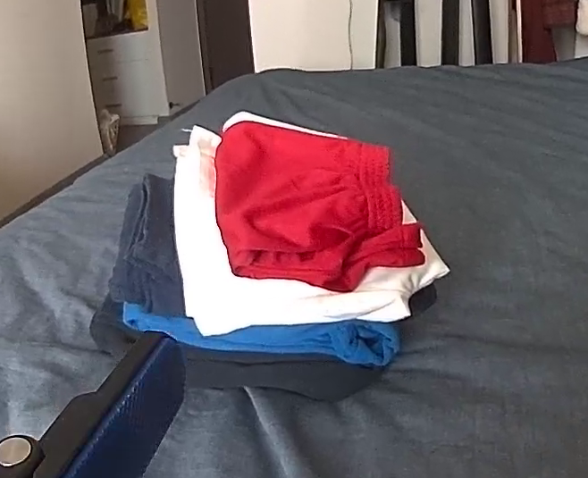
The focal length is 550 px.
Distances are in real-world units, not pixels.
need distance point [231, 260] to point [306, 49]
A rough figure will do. 189 cm.
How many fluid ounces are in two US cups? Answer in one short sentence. Two US cups hold 16 fluid ounces.
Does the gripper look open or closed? It looks open, as only one jaw is in view and no other jaw is touching it.
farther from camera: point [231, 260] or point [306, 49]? Point [306, 49].
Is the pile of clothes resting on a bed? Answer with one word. Yes
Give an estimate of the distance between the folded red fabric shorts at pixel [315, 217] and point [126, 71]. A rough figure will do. 349 cm.
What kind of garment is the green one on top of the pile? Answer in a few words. It's red, not green; they look like shorts.
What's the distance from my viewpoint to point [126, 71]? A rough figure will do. 350 cm.
